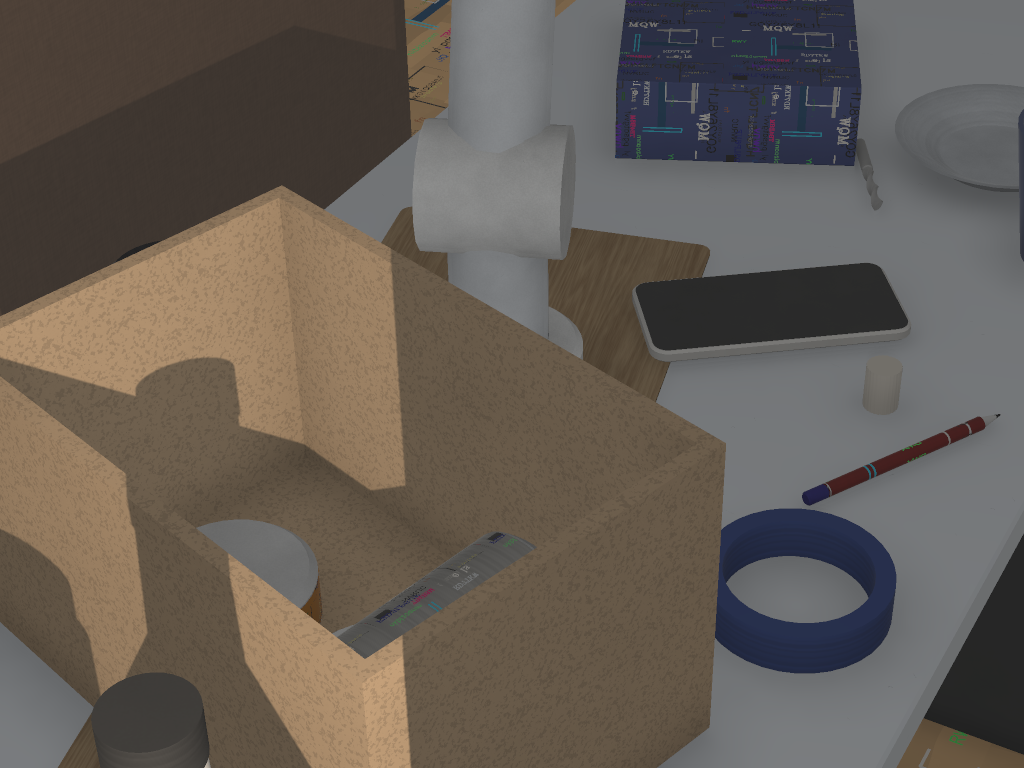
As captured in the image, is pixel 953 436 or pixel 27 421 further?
pixel 953 436

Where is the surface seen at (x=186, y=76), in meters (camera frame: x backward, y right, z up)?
(-1.750, -0.286, 0.270)

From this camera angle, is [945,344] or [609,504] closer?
[609,504]

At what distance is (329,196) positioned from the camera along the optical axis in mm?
2021

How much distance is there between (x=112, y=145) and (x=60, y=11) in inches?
5.64

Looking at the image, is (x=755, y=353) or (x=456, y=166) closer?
(x=456, y=166)

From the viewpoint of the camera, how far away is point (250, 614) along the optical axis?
77.4 centimetres

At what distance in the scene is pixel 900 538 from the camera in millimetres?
1046

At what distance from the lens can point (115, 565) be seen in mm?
856

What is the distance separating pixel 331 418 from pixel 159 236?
2.518 ft

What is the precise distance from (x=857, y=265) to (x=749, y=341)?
0.109 m

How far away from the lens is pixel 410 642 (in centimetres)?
74.4

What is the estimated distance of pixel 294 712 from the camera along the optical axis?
0.783 meters

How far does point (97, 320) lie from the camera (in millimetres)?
954

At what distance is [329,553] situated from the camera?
103.8cm

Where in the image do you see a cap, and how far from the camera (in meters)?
(882, 385), 1.120 meters

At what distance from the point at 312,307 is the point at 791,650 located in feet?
0.979

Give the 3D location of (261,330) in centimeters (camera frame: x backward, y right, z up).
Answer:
(-103.6, -13.0, 2.8)
